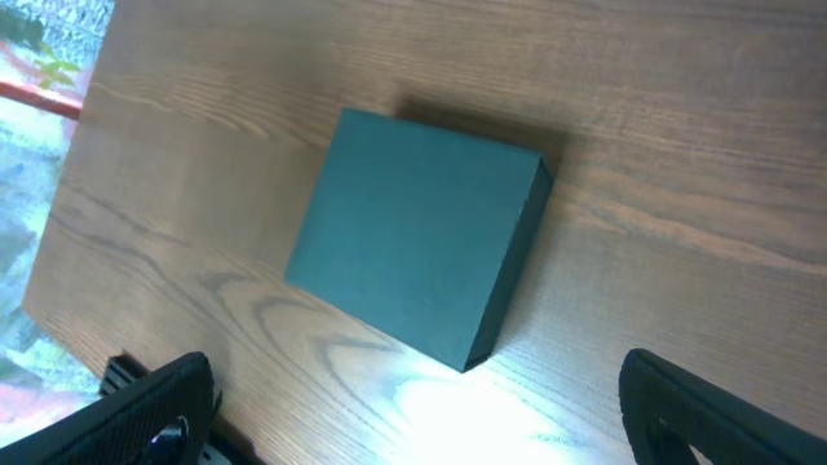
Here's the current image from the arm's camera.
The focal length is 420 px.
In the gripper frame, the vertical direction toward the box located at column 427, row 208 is down.
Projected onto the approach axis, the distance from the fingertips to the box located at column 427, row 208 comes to 26.1 cm.
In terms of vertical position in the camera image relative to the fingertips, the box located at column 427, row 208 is further up.
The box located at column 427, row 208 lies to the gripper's right.
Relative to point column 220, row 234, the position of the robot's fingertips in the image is lower.
